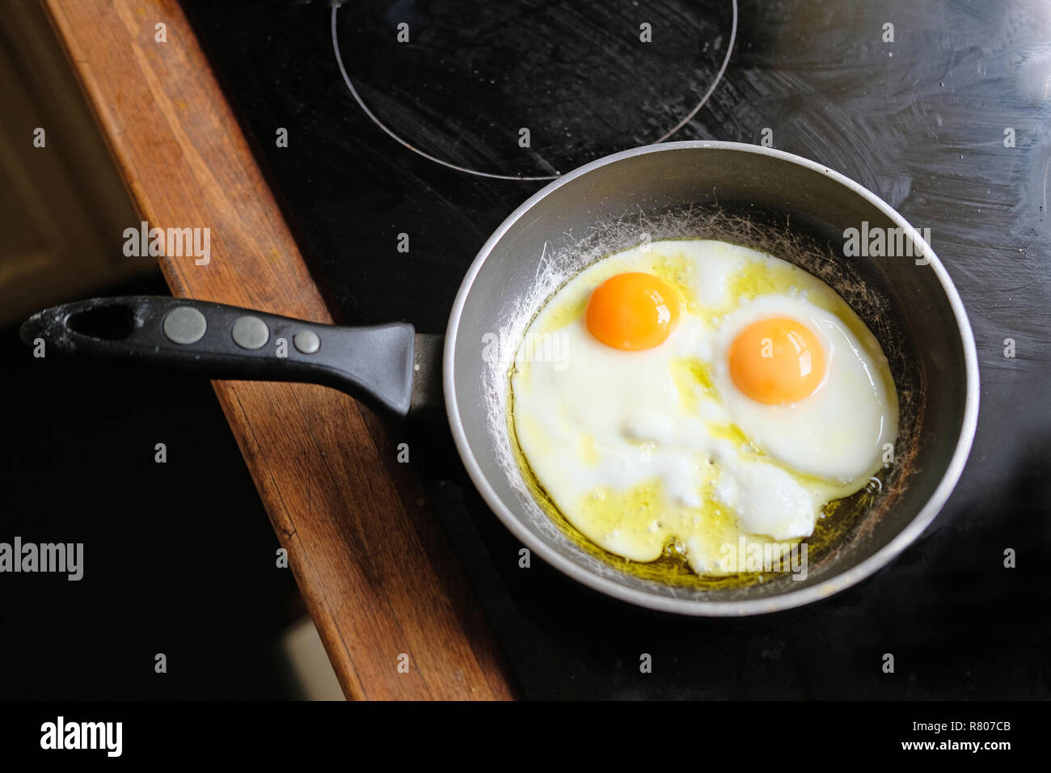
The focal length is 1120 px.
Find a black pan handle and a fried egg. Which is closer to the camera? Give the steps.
Black pan handle: pixel (232, 343), depth ≈ 40.1 cm
Fried egg: pixel (699, 401), depth ≈ 46.5 cm
Comparison: 40.1 < 46.5
Answer: black pan handle
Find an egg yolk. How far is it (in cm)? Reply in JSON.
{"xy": [633, 311], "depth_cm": 46.6}
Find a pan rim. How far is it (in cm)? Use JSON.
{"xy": [694, 602], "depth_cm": 39.4}
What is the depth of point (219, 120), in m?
0.54
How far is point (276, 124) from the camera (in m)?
0.54
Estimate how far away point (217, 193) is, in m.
0.53
